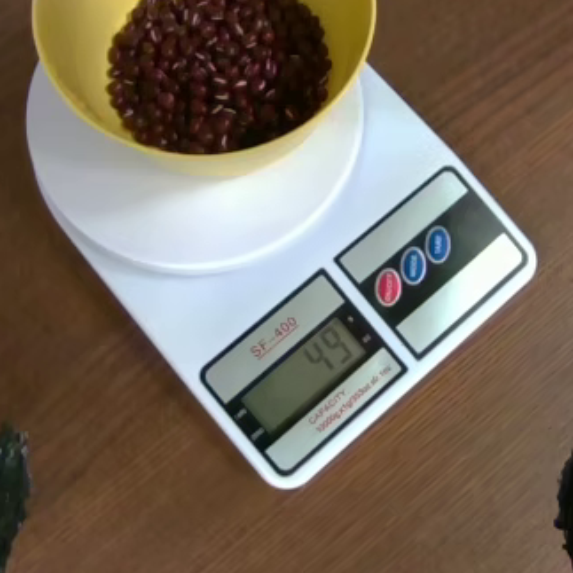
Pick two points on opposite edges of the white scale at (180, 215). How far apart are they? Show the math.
Real span ~ 15.1 cm
Opposite edges: (128, 313), (389, 89)
Span in pixels = sqrt((389 - 128)**2 + (313 - 89)**2) = 344 px
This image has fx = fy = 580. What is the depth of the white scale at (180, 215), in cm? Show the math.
Depth = focal length * real span / span in pixels = 580 * 15.1 / 344 = 25.5 cm
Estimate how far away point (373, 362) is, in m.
0.24
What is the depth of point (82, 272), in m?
0.26
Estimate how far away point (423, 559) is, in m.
0.24
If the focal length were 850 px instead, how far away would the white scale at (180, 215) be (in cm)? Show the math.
Depth = focal length * real span / span in pixels = 850 * 15.1 / 344 = 37.3 cm
